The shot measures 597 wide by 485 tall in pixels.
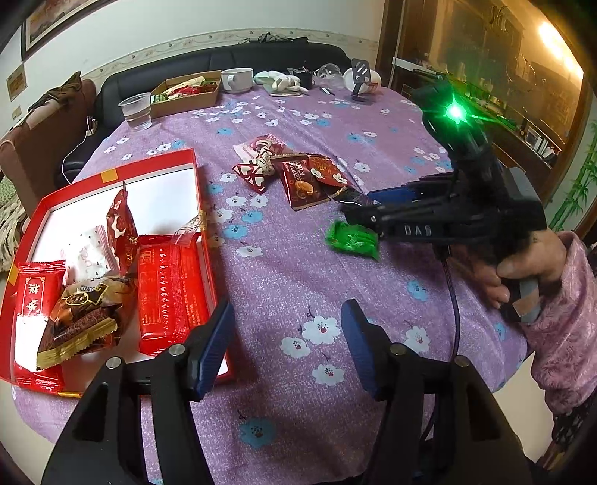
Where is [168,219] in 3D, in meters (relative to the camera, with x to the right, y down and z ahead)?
(-0.121, -0.026, 0.212)

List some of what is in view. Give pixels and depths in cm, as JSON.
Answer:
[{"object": "black sofa", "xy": [224, 60], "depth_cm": 108.4}, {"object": "red box", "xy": [157, 166], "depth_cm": 25.1}, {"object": "red-and-white candy", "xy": [258, 168], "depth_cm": 24.1}, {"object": "purple flowered cloth", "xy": [299, 291], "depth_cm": 17.6}, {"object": "plastic cup", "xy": [136, 110], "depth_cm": 33.8}, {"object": "white mug", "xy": [237, 79], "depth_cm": 46.5}]

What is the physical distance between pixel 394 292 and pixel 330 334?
6.9 cm

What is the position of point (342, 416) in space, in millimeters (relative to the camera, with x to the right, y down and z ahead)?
(35, 110, 114)

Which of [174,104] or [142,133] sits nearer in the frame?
[142,133]

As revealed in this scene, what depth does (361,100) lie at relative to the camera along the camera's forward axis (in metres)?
0.517

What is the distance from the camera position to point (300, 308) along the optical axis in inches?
6.57

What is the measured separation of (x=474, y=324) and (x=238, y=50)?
67.35 inches

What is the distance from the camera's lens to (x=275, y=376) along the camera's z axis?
0.435 feet

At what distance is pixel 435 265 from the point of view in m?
0.197

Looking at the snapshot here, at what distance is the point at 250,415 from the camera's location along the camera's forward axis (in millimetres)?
113

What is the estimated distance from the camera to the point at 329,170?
10.26 inches

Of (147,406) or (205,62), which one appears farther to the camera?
(205,62)

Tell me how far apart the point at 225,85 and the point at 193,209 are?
0.467 meters

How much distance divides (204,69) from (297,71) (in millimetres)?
1007

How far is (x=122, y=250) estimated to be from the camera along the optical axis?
0.482ft

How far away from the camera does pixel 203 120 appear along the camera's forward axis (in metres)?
0.375

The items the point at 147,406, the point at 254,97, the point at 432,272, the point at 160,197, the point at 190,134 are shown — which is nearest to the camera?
the point at 147,406
